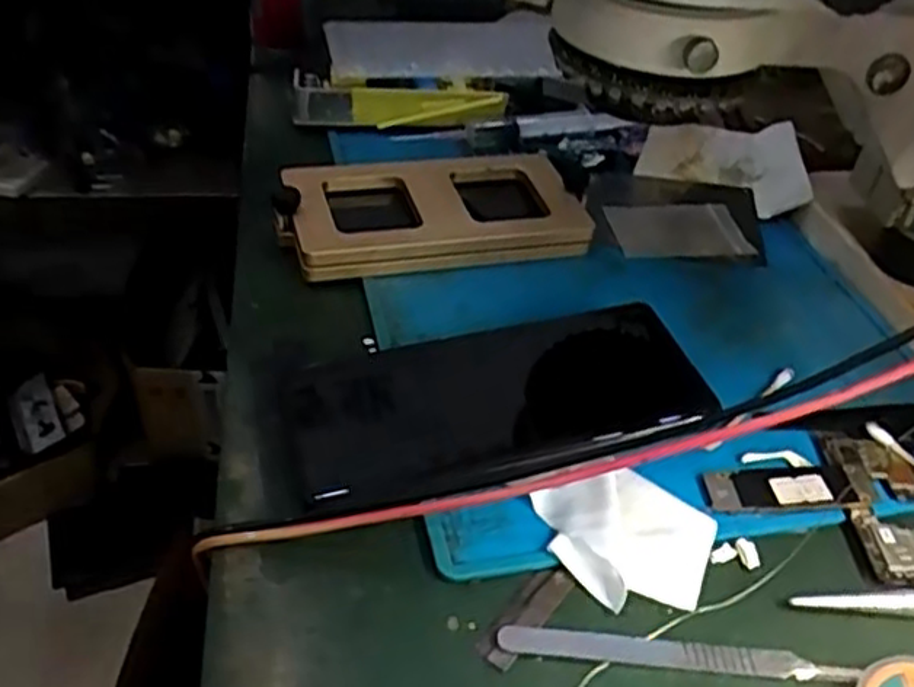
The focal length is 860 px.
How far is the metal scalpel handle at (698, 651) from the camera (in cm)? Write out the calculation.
Edge pixels: (495, 637), (862, 672)
True size ~ 12.0 cm
Size in pixels = sqrt((862 - 495)**2 + (672 - 637)**2) = 369 px
Distance from the camera = focal length * true size / size in pixels = 860 * 12.0 / 369 = 28.0 cm
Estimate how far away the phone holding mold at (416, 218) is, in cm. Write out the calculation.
Edge pixels: (277, 236), (584, 204)
True size ~ 16.2 cm
Size in pixels = sqrt((584 - 277)**2 + (236 - 204)**2) = 309 px
Distance from the camera = focal length * true size / size in pixels = 860 * 16.2 / 309 = 45.1 cm
